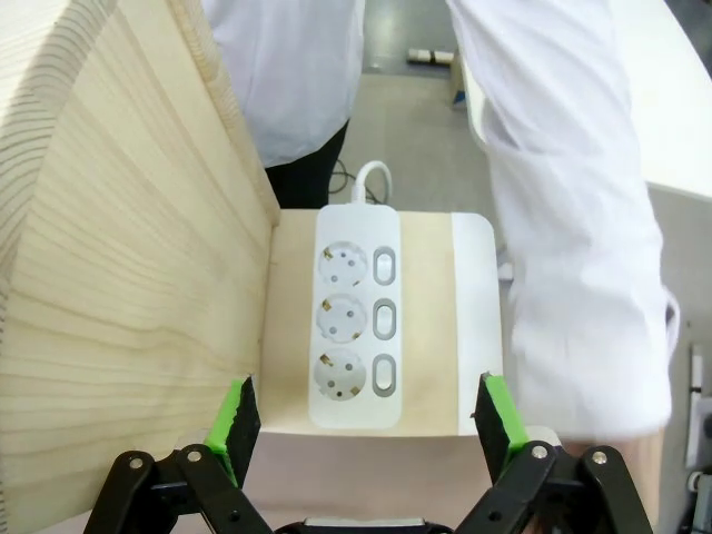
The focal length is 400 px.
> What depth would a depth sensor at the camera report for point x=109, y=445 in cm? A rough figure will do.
11 centimetres
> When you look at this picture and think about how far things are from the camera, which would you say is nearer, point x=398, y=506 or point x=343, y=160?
Point x=398, y=506
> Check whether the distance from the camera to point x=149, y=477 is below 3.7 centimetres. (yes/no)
No
